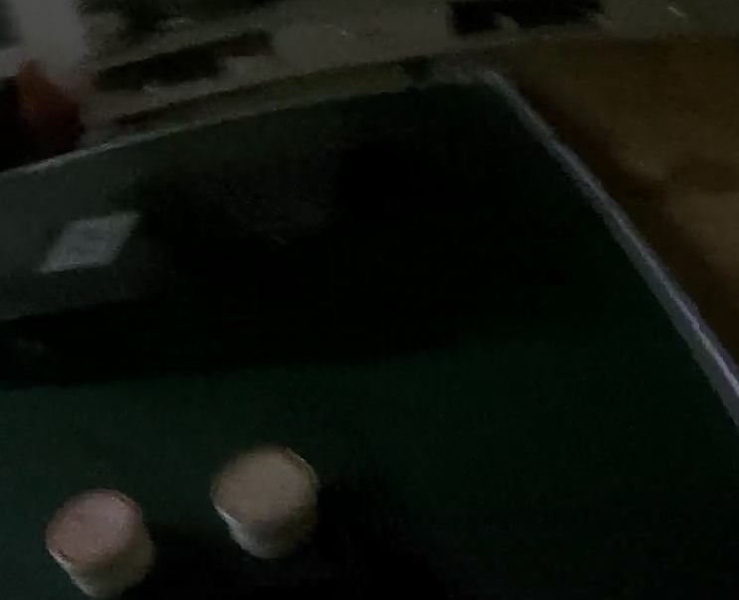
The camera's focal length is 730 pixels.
lens-to-flat black box at (152, 315) distance: 38.0 cm
the spot at (626, 400) depth value: 33.3 cm
z offset the spot at (25, 5) from the spot at (523, 145): 128.4 cm
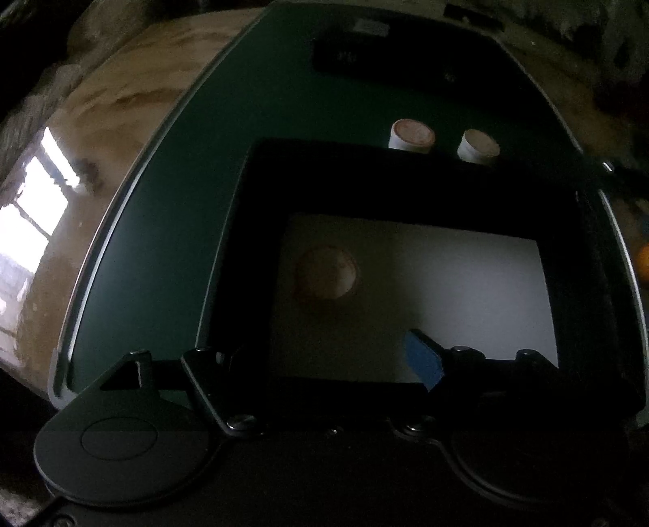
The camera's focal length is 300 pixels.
lens-to-spot at (433, 138) distance: 25.1 cm
the black tray at (259, 227) depth value: 19.0 cm
z offset the spot at (193, 113) from the green mat at (171, 210): 6.3 cm
